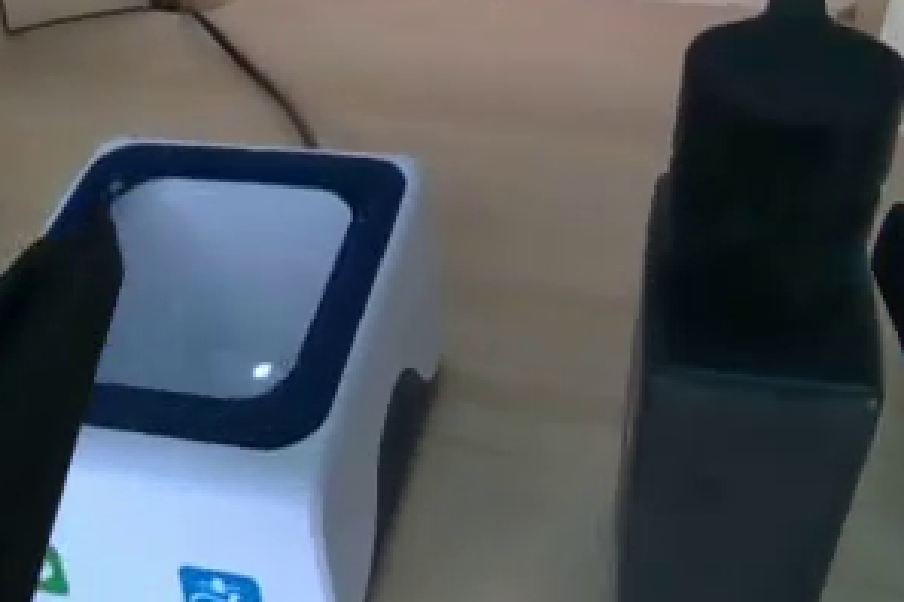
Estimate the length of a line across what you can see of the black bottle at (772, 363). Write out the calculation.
Real size ≈ 3.4 cm
Opposite edges: (637, 347), (879, 376)
Apparent size = sqrt((879 - 637)^2 + (376 - 347)^2) = 244 px
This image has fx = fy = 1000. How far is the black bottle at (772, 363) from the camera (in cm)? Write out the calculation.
Depth = focal length * real size / apparent size = 1000 * 3.4 / 244 = 13.9 cm
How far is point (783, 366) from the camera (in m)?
0.144
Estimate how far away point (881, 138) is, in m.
0.133
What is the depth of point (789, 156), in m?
0.134
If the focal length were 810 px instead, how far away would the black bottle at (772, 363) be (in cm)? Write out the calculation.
Depth = focal length * real size / apparent size = 810 * 3.4 / 244 = 11.3 cm
